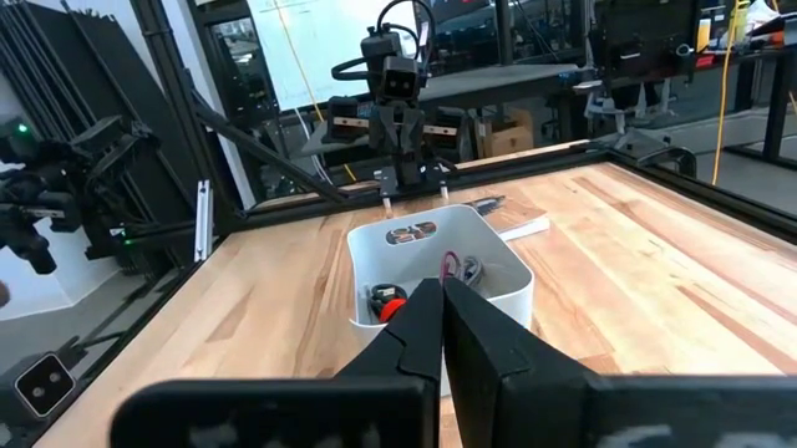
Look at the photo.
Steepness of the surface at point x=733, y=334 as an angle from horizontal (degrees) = 0
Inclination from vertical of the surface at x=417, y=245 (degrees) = 9
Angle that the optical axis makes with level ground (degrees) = 23
